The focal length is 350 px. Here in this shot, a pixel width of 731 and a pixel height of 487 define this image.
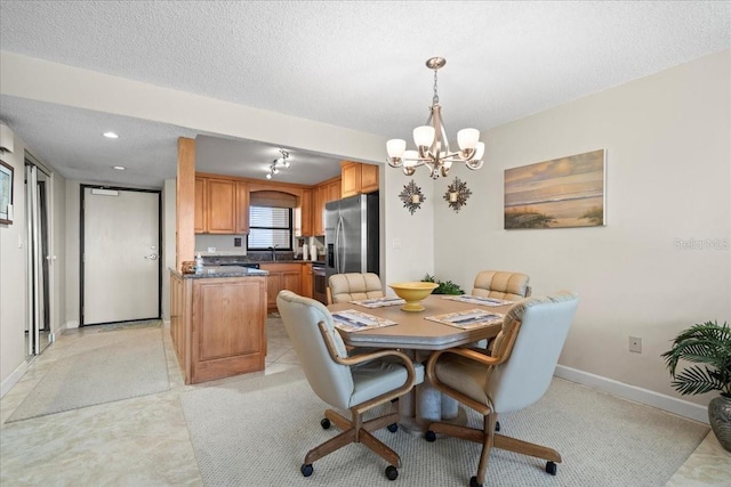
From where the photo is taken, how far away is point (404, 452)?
6.13ft

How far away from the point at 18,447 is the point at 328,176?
4573 millimetres

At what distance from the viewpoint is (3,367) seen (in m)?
2.66

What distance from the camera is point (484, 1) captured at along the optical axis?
172 centimetres

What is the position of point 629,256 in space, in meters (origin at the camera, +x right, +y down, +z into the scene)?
(1.97, 0.09, 2.59)

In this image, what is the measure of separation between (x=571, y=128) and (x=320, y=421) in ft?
9.85

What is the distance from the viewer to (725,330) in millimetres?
1909

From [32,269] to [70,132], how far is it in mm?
1628

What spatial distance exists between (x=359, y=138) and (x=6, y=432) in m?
3.44

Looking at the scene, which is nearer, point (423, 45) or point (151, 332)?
point (423, 45)

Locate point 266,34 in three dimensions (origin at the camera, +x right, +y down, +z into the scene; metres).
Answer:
(-0.56, -1.19, 1.98)

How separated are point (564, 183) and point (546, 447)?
6.92 ft

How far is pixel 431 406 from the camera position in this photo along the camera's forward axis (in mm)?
2086

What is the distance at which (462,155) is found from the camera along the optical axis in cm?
219

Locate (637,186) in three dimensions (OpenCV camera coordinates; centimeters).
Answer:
(199, -42, 255)

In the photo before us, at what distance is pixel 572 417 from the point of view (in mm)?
2264

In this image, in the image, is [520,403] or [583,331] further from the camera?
[583,331]

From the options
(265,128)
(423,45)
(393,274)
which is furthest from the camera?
(393,274)

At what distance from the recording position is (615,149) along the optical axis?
2662 millimetres

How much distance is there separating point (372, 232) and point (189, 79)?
2370 millimetres

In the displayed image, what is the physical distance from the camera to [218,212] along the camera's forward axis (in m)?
5.54

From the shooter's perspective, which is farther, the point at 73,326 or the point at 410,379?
the point at 73,326

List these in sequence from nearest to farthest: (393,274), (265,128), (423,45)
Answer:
1. (423,45)
2. (265,128)
3. (393,274)
